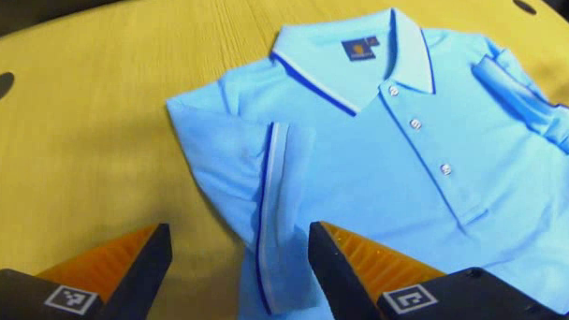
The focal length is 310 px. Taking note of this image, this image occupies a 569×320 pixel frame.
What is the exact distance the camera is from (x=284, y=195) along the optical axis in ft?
0.637

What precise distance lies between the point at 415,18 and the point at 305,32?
161 millimetres

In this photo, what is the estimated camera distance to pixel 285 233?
0.182m

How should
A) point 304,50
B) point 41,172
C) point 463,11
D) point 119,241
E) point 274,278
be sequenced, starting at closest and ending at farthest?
1. point 119,241
2. point 274,278
3. point 41,172
4. point 304,50
5. point 463,11

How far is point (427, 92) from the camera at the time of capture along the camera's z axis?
249 mm

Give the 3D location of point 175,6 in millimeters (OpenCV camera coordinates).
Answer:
(-130, -208, 297)

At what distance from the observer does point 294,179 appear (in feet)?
0.664

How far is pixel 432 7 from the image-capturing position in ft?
1.069

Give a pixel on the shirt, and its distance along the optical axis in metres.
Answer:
[410, 165], 0.216 metres

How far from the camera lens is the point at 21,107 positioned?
21.9cm

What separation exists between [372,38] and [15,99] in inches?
15.72

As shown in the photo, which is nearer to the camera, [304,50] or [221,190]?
[221,190]

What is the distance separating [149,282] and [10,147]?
22.8cm

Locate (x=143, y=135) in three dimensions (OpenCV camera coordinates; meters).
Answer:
(-0.112, -0.019, 0.220)

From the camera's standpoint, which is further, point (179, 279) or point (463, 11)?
point (463, 11)

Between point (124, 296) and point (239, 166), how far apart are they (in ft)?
0.443

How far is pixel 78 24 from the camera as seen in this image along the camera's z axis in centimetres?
27.6

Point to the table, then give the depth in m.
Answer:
(64, 127), 0.215 m

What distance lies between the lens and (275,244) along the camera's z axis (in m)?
0.179
